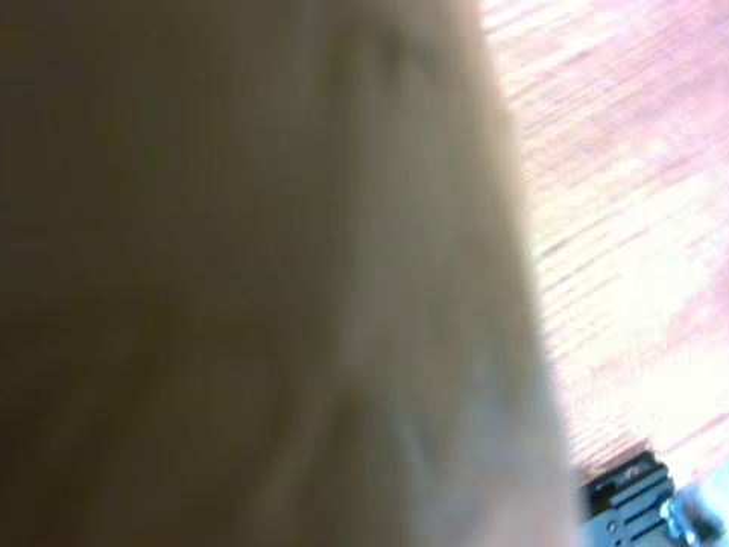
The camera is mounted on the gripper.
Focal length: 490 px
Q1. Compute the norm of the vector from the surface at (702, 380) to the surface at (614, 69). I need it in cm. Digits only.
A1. 24.8

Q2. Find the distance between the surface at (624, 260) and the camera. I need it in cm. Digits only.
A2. 34.1

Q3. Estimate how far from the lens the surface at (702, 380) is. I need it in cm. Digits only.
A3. 39.4

